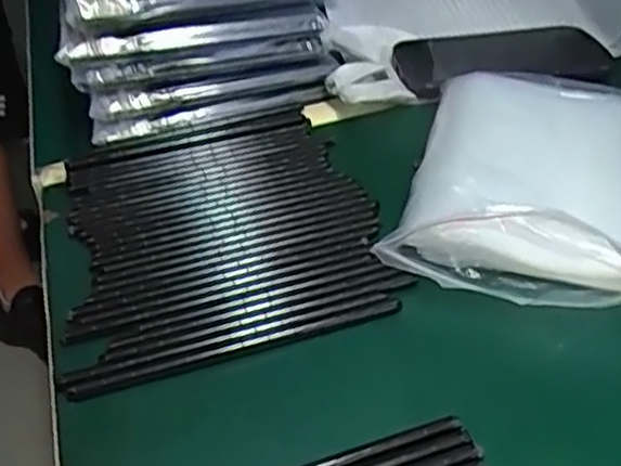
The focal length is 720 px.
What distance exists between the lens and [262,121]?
558 millimetres

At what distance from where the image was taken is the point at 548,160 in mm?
443

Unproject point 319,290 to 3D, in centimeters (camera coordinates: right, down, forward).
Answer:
(0.5, 3.3, 40.8)

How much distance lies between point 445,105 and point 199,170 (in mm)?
178

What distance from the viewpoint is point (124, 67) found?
20.59 inches

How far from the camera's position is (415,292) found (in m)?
0.404

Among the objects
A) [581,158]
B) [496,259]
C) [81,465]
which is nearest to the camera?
[81,465]

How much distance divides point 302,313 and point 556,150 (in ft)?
0.642

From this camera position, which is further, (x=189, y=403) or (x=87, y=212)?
(x=87, y=212)

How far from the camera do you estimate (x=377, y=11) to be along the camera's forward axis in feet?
2.562

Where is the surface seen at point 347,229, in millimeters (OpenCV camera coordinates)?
(23, -2, 448)

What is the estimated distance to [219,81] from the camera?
55.5 centimetres

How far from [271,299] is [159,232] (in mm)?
100

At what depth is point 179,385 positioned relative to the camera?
372 mm

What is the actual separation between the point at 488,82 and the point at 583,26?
0.177 metres

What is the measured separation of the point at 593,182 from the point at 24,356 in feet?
6.600

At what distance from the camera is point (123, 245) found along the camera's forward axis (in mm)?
451

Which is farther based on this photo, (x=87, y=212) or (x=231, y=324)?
(x=87, y=212)

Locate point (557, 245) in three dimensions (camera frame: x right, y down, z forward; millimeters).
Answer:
(131, 7, 383)

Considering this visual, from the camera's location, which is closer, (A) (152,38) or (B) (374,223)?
(B) (374,223)

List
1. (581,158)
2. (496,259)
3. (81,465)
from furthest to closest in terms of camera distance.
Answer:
(581,158)
(496,259)
(81,465)

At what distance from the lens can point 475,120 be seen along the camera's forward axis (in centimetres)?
47.1

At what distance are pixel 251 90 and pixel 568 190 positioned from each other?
258 millimetres
